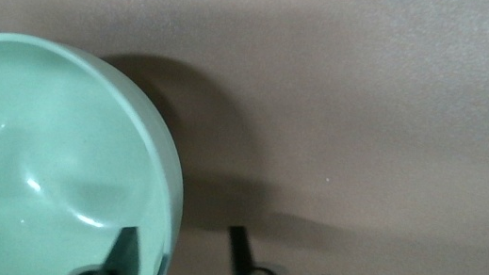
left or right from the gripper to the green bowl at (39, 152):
left
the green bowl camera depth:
194 mm
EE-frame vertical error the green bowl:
up 34 mm
